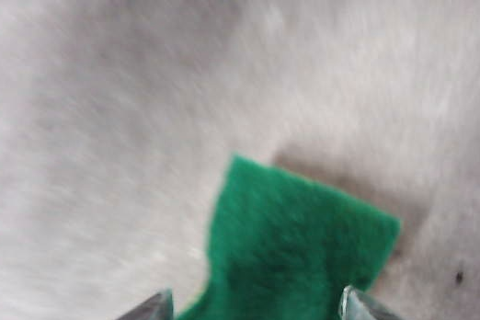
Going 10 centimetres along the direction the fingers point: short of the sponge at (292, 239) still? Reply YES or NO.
NO.
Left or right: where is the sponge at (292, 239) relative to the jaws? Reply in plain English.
Horizontally, the sponge at (292, 239) is offset from the gripper to the right.
